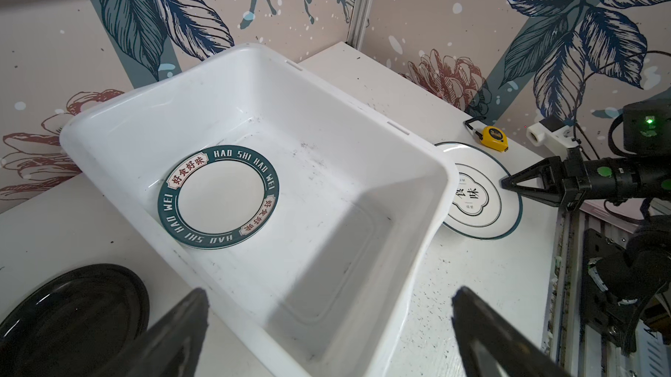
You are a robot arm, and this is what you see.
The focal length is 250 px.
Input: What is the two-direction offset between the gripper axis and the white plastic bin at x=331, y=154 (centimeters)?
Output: To line the gripper up with the white plastic bin at x=331, y=154 in its own frame, it should move 1.0 cm to the right and 12.5 cm down.
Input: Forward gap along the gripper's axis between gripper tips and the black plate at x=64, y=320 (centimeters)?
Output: Around 12.3 cm forward.
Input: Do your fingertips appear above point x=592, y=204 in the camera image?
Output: No.
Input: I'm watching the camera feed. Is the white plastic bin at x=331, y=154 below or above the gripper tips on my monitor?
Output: The white plastic bin at x=331, y=154 appears above the gripper tips in the photo.
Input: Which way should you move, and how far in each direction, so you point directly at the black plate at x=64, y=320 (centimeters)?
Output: Translate 31.0 cm to the left and 20.6 cm down.
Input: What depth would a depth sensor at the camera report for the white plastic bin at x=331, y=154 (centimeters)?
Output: That's 47.9 cm.
